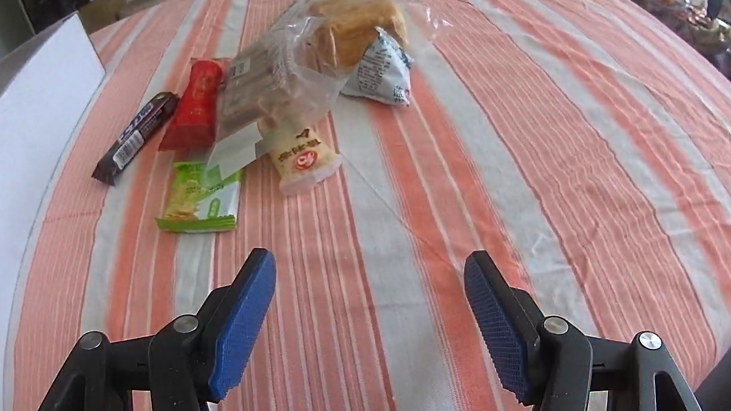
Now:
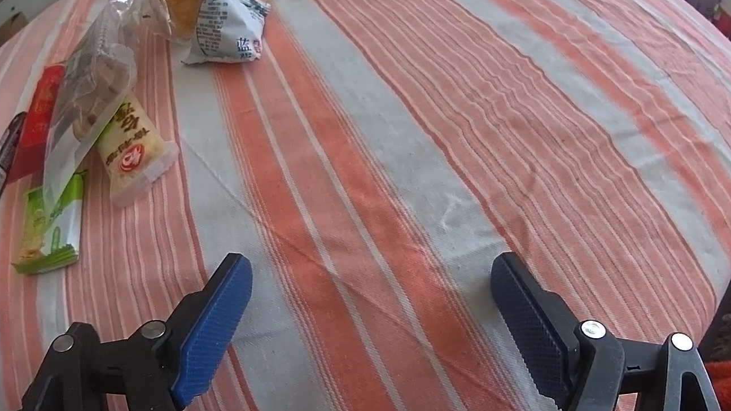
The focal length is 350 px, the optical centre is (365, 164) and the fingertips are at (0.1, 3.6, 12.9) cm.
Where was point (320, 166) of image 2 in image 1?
[454, 196]
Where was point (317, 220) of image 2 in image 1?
[450, 233]
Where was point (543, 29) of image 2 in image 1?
[620, 118]
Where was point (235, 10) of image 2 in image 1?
[395, 62]
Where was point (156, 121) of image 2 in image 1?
[318, 134]
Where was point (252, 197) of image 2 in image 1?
[402, 209]
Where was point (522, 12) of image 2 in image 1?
[606, 101]
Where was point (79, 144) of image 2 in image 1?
[261, 138]
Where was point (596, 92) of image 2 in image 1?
[651, 175]
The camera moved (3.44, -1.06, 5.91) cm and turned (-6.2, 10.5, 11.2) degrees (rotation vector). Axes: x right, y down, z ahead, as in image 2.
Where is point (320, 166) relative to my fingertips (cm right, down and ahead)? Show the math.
In image 1: (454, 196)
Lens distortion: small
With the camera's turn undone = (454, 196) rotated by (6.2, -10.5, -11.2) degrees = (389, 147)
Parallax in x = 389 - 320 = 69 px
Pixels from centre = 389 - 365 = 24 px
Depth = (focal length × move right - pixels from centre × move ahead) / parallax = (350 × 3.44 - 24 × 5.91) / 69 = (1204 - 141.84) / 69 = 1062.16 / 69 = 15.4 cm
Right of the camera = (x - centre x) × depth / focal length = (320 - 365) × 15.4 / 350 = -2.0 cm
Down from the camera = (y - centre y) × depth / focal length = (166 - 164) × 15.4 / 350 = 0.1 cm
From the fingertips = (right, down, depth) - fingertips = (-2.0, 0.1, 15.4) - (0.1, 3.6, 12.9) = (-2.1, -3.5, 2.5) cm
Between the fingers? no
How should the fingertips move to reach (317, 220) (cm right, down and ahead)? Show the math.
In image 1: (450, 233)
Lens distortion: small
With the camera's turn undone = (450, 233) rotated by (6.2, -10.5, -11.2) degrees = (392, 182)
Parallax in x = 392 - 317 = 75 px
Pixels from centre = 392 - 365 = 27 px
Depth = (focal length × move right - pixels from centre × move ahead) / parallax = (350 × 3.44 - 27 × 5.91) / 75 = (1204 - 159.57) / 75 = 1044.43 / 75 = 13.9 cm
Right of the camera = (x - centre x) × depth / focal length = (317 - 365) × 13.9 / 350 = -1.9 cm
Down from the camera = (y - centre y) × depth / focal length = (220 - 164) × 13.9 / 350 = 2.2 cm
From the fingertips = (right, down, depth) - fingertips = (-1.9, 2.2, 13.9) - (0.1, 3.6, 12.9) = (-2.0, -1.4, 1.0) cm
Between the fingers? maybe
